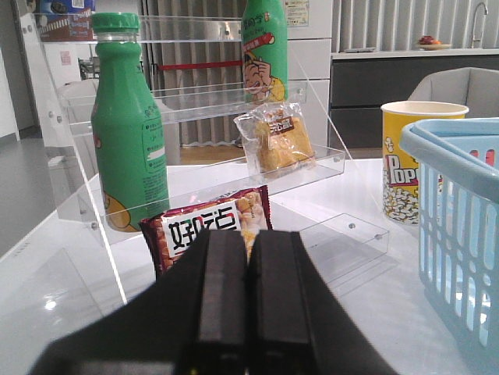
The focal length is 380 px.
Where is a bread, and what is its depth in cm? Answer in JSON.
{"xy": [280, 141], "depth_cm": 50.4}
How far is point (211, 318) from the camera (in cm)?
7.6
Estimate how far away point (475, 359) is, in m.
0.331
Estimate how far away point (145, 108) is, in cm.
35.7
